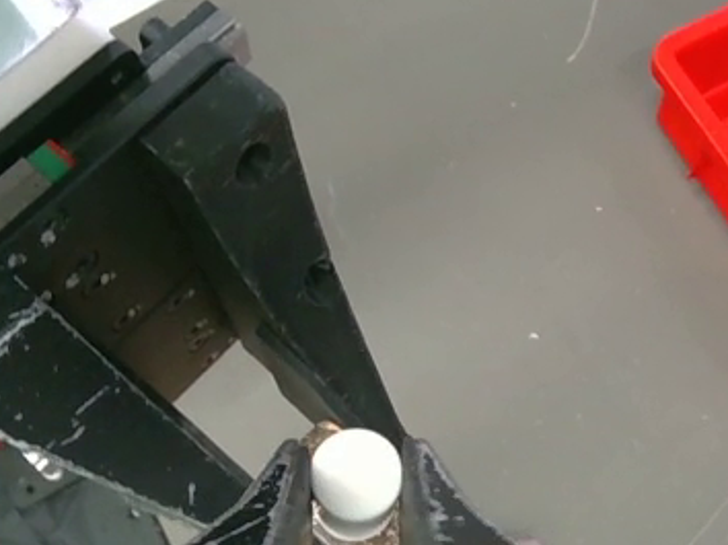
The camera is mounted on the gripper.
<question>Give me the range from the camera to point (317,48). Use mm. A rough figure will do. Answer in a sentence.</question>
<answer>The distance from the camera to point (317,48) is 657 millimeters.</answer>
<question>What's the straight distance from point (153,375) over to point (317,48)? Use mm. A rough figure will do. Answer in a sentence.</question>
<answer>As the crow flies, point (153,375) to point (317,48) is 511 millimeters.</answer>
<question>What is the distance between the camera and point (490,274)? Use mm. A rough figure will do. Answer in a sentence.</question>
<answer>From the viewpoint of this photo, point (490,274) is 573 millimeters away.</answer>
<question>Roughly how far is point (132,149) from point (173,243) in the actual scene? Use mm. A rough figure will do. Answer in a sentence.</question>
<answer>In the real scene, point (132,149) and point (173,243) are separated by 32 millimeters, point to point.</answer>
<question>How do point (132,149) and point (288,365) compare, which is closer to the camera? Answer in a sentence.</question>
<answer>Between point (132,149) and point (288,365), the one closer to the camera is point (132,149).</answer>
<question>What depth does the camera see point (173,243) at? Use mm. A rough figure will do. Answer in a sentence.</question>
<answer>Relative to the camera, point (173,243) sits at a depth of 160 millimeters.</answer>
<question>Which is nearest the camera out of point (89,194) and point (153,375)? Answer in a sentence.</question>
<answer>Between point (89,194) and point (153,375), the one closer to the camera is point (89,194).</answer>
